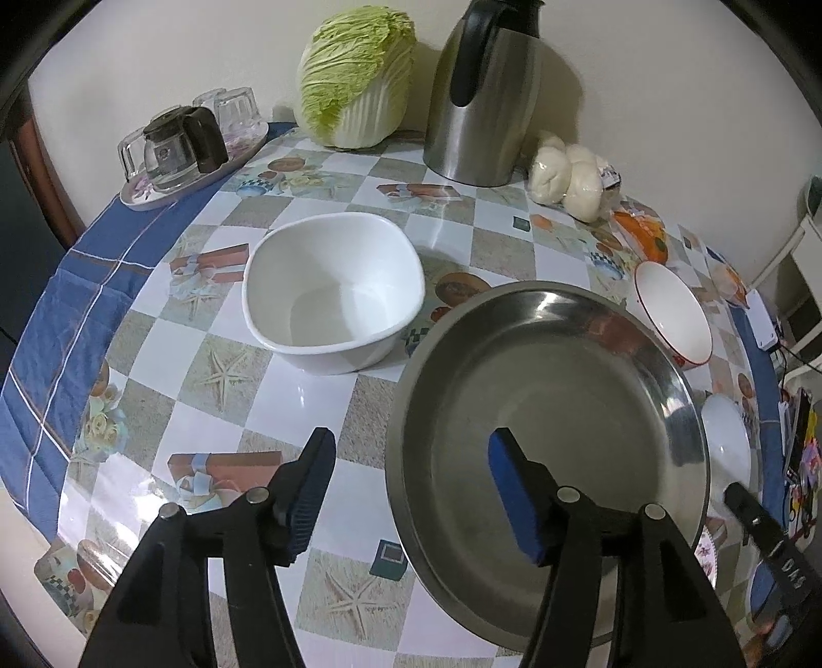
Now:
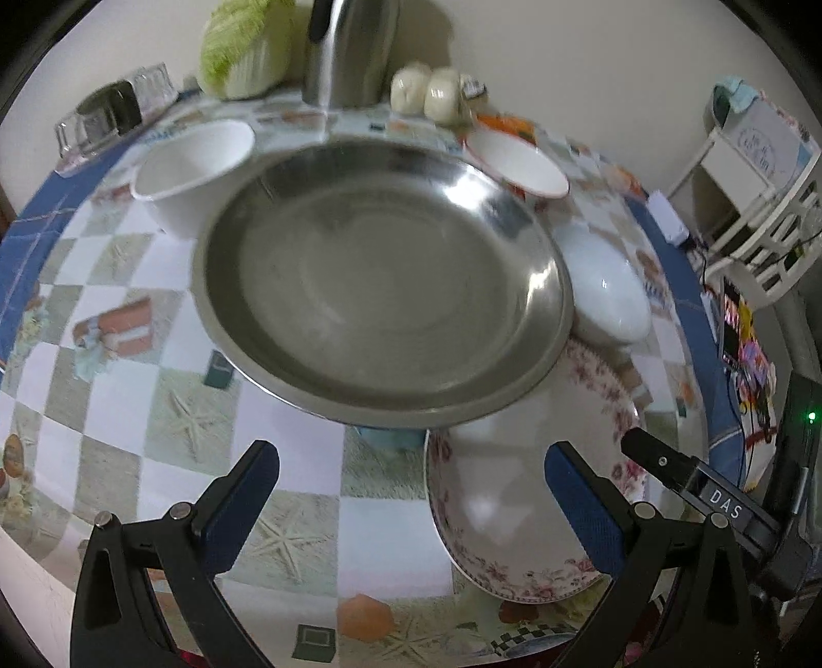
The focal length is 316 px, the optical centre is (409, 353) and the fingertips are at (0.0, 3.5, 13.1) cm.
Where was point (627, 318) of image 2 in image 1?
[734, 473]
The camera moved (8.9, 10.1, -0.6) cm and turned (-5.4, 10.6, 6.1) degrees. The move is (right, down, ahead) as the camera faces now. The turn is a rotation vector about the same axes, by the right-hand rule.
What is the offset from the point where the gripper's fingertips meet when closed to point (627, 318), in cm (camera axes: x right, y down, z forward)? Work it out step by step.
Match in image 1: (734, 473)
Lens distortion: too large to triangulate
Estimated depth ≈ 22.8 cm
Right of the camera ≈ 19.1 cm
Down from the camera ≈ -3.1 cm
Offset = (right, down, depth) − fingertips = (19.1, -3.1, 22.8) − (0.0, 3.5, 13.1) = (19.1, -6.6, 9.7) cm
Is that point where the fingertips would close? no
